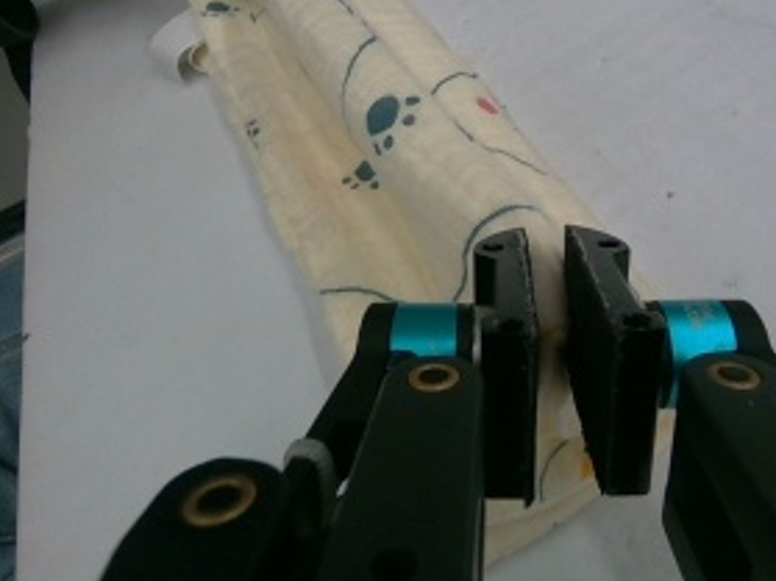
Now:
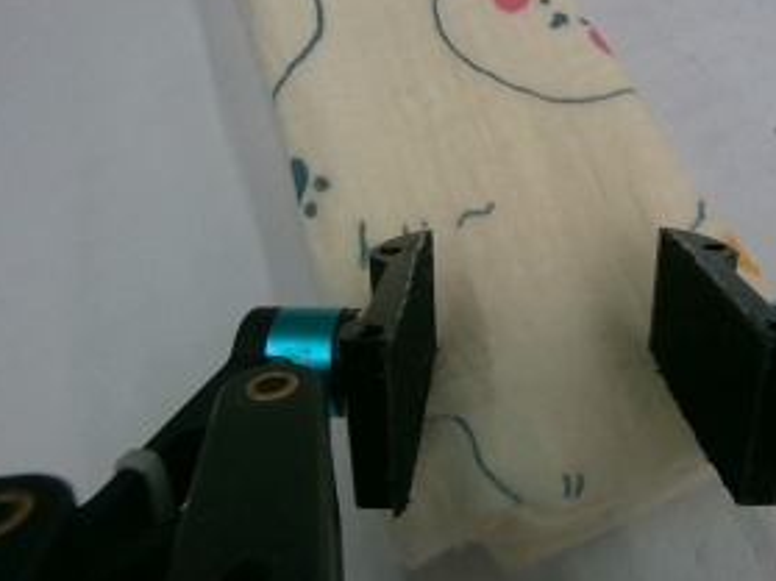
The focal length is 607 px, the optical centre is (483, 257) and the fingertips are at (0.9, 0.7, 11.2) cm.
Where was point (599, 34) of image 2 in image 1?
[529, 143]
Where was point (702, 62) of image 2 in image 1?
[605, 155]
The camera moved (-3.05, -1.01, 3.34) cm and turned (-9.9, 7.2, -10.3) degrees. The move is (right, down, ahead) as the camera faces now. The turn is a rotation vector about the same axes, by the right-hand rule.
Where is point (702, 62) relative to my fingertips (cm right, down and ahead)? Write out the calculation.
Same point in image 1: (605, 155)
Lens distortion: small
Corrected for the turn = (605, 155) rotated by (9.9, -7.2, 10.3) degrees = (557, 64)
Parallax in x = 557 - 702 = -145 px
Pixels from centre = 557 - 483 = 74 px
Depth = (focal length * move right - pixels from centre * move ahead) / parallax = (607 * (-3.05) - 74 * 3.34) / (-145) = (-1851.35 - 247.16) / (-145) = -2098.51 / (-145) = 14.5 cm
Right of the camera = (x - centre x) * depth / focal length = (702 - 483) * 14.5 / 607 = 5.2 cm
Down from the camera = (y - centre y) * depth / focal length = (62 - 257) * 14.5 / 607 = -4.7 cm
From the fingertips = (right, down, depth) - fingertips = (5.2, -4.7, 14.5) - (0.9, 0.7, 11.2) = (4.3, -5.4, 3.3) cm
Is that point where the fingertips would close? no
